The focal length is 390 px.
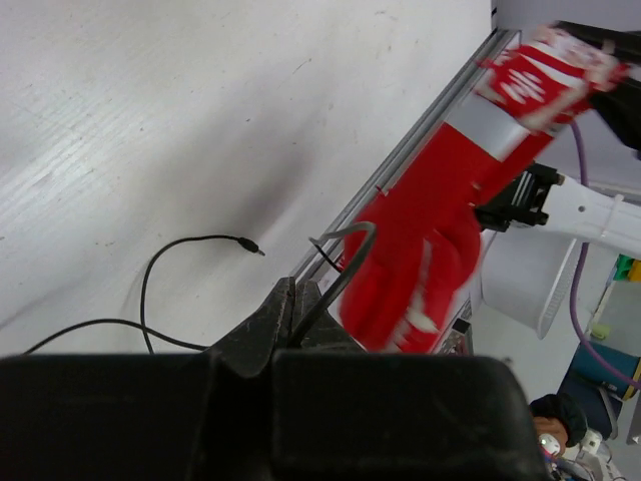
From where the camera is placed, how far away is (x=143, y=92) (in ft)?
0.767

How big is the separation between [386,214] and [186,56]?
163 mm

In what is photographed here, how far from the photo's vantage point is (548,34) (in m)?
0.162

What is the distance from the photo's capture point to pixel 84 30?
0.202 meters

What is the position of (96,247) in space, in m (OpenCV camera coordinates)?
(-0.134, 0.002, 0.243)

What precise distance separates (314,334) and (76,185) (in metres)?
0.197

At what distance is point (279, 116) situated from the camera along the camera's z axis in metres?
0.318

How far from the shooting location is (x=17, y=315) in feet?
0.729

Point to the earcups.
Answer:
(422, 251)

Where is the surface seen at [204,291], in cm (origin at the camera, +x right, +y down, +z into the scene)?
(-8.8, 3.8, 31.9)

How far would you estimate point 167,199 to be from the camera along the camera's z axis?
0.269 metres

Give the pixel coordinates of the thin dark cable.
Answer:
[339, 283]

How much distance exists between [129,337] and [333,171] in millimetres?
232

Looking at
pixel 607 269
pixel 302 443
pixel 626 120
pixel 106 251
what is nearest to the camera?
pixel 302 443

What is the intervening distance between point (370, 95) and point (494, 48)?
0.331 m

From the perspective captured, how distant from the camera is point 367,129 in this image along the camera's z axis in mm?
409

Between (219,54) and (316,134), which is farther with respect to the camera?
(316,134)

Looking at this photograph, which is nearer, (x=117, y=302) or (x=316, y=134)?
(x=117, y=302)

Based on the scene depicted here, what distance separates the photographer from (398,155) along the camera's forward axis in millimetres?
467
